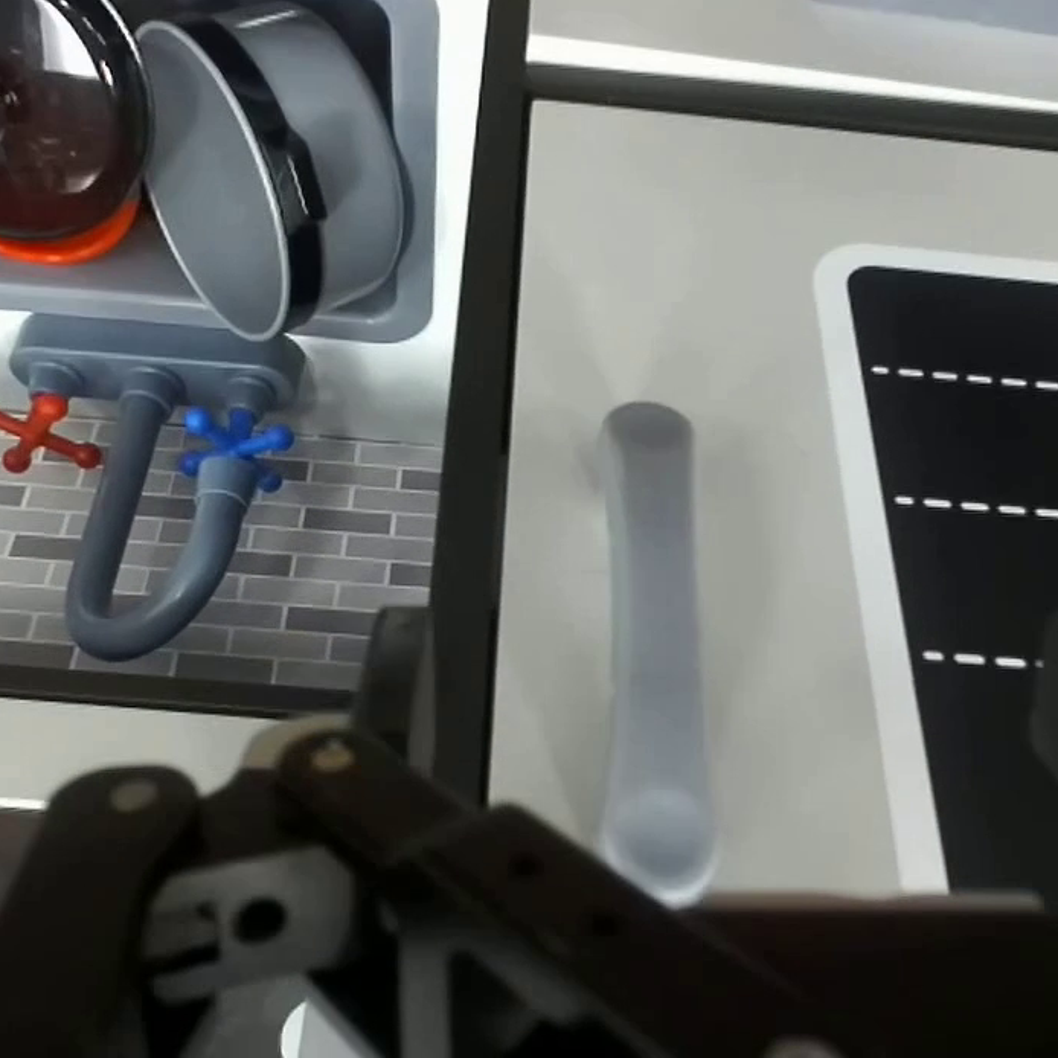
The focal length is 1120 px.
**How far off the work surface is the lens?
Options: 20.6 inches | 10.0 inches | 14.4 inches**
14.4 inches

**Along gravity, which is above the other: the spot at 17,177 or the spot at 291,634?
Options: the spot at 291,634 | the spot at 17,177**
the spot at 291,634

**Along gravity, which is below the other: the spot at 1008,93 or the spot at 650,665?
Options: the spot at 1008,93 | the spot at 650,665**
the spot at 1008,93

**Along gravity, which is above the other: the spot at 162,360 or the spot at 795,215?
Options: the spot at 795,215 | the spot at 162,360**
the spot at 795,215

